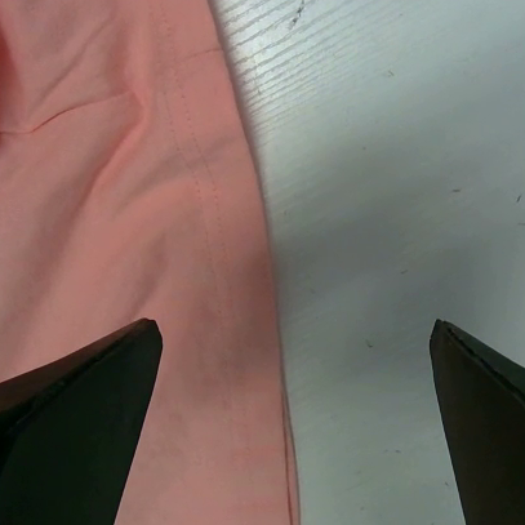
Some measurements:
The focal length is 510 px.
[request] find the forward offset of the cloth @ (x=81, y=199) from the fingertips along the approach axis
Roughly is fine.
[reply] 67 mm
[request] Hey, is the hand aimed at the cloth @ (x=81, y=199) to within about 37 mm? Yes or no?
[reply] no
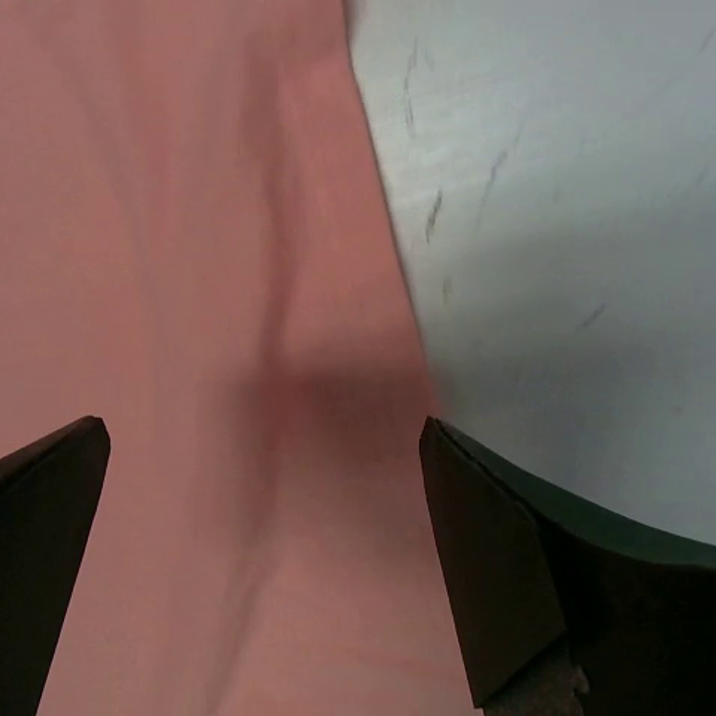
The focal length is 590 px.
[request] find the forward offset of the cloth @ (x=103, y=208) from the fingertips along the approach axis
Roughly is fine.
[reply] 112 mm
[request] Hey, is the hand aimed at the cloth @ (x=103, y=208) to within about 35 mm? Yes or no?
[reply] no
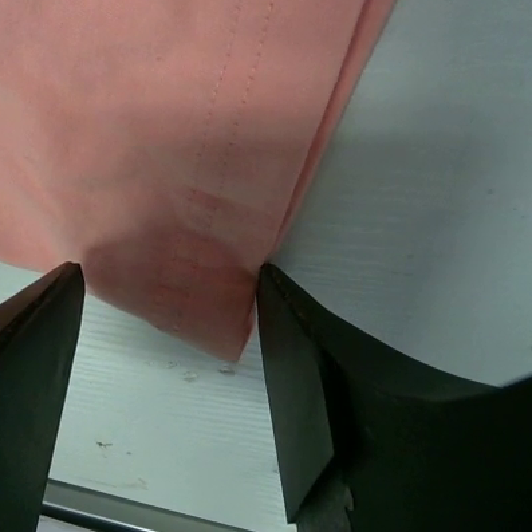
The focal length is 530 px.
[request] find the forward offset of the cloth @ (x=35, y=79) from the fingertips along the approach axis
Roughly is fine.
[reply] 28 mm
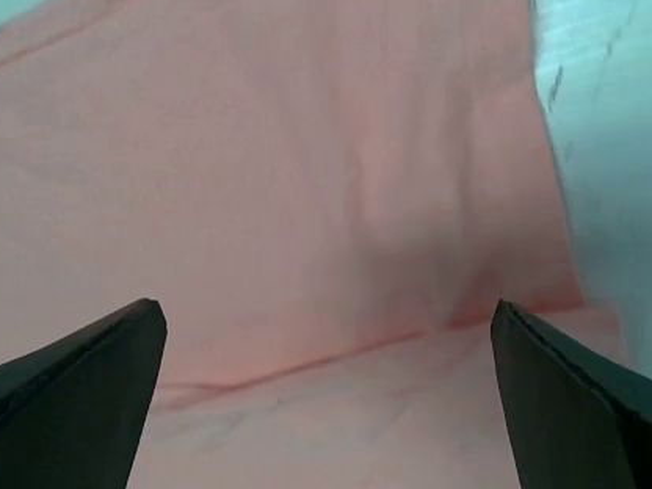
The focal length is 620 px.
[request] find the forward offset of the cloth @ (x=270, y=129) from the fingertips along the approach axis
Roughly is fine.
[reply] 122 mm
